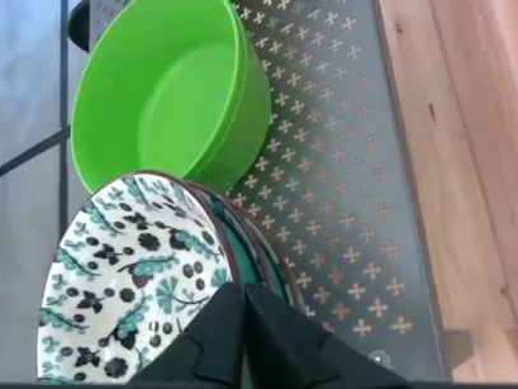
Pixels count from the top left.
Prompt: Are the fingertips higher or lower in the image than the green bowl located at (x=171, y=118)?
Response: lower

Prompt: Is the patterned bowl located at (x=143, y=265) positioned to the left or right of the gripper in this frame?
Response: left

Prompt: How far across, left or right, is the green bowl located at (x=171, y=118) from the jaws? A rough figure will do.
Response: left by 3 cm

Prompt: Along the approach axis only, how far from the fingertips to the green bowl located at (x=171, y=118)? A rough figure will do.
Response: 17 cm

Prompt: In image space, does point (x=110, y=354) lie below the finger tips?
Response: yes

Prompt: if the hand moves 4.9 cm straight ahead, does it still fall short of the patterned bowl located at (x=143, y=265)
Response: yes

